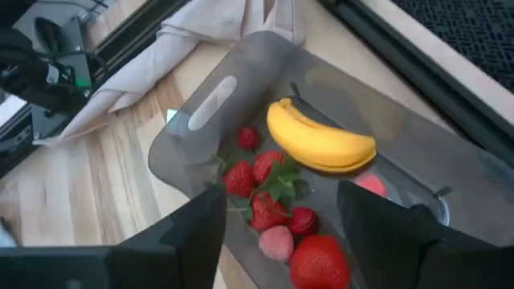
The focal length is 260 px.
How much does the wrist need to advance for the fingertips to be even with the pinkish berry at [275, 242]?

Around 6.3 cm forward.

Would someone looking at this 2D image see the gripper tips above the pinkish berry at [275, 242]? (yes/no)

Yes.

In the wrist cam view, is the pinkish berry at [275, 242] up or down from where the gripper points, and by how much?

Approximately 8.1 cm down.

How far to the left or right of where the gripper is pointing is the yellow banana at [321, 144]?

For the yellow banana at [321, 144]: 3.8 cm right.

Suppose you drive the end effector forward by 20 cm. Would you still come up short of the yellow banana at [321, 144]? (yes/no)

No.

